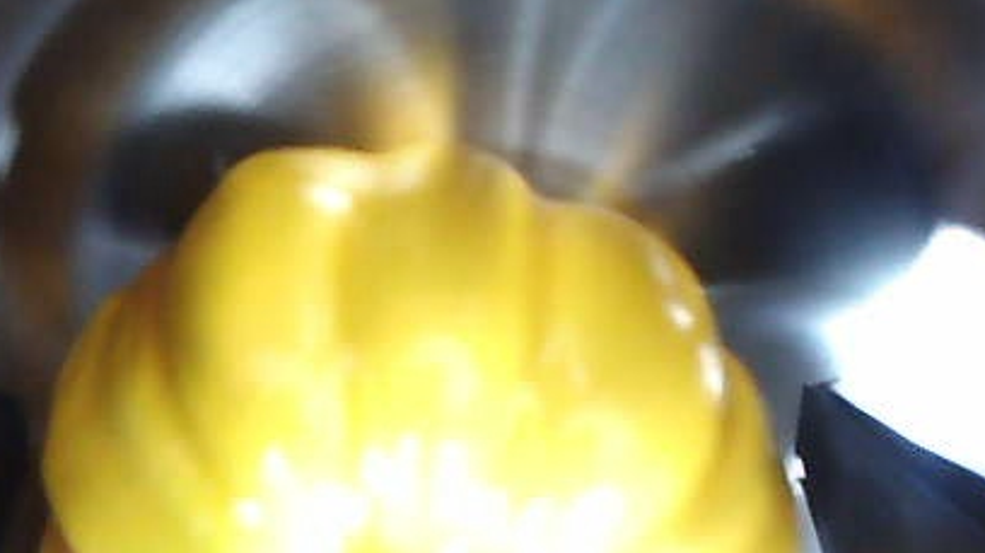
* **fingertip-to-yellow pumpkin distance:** 3.9cm
